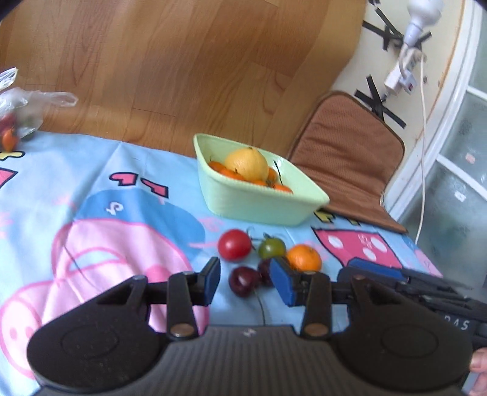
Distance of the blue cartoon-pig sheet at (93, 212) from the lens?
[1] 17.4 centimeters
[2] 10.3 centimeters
[1] 17.4 centimeters
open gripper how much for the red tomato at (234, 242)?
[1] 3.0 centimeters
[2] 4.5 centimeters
[1] 3.0 centimeters
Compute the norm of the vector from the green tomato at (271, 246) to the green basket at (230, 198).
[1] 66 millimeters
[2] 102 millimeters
[1] 66 millimeters
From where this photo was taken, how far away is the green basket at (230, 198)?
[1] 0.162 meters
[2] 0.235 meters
[2] 0.235 meters
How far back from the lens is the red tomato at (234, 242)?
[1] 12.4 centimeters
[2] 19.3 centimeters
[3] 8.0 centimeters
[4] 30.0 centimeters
[2] 19.3 centimeters
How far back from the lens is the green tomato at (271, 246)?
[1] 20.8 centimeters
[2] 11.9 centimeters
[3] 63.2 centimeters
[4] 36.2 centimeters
[1] 20.8 centimeters
